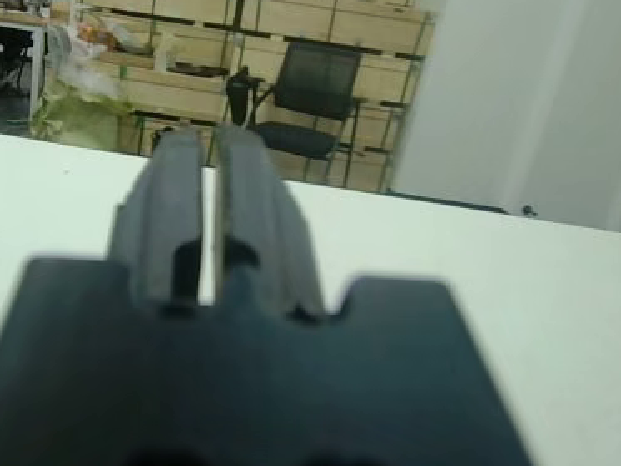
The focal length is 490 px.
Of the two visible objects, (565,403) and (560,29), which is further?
(560,29)

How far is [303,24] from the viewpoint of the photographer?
2.37 m

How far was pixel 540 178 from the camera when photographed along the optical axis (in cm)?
253.7

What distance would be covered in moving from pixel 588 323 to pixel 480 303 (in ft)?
0.27

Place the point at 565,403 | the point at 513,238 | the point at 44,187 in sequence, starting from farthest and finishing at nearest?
the point at 513,238
the point at 44,187
the point at 565,403

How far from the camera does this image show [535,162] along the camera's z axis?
2.51 meters

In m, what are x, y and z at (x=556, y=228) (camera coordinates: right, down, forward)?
(0.279, -0.008, 0.647)

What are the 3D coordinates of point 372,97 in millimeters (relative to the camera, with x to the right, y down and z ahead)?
(303, -672, 2490)

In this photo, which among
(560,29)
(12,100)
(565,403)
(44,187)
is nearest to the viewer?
(565,403)

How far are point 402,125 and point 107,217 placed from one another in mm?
2313

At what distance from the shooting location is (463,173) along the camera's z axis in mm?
2562

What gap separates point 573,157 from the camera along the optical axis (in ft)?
8.18

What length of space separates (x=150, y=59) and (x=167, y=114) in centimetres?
28.9

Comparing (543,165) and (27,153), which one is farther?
(543,165)

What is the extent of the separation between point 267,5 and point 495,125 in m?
1.21

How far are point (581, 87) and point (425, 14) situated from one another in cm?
73.9

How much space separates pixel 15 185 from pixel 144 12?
227.0 cm

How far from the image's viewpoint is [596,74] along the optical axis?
2.36 metres

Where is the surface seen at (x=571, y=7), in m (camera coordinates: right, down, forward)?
(1.101, -0.971, 2.275)

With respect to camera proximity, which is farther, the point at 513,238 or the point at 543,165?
the point at 543,165

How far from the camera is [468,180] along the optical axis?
101.29 inches

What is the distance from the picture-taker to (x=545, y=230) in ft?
2.07

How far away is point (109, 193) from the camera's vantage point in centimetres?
44.6
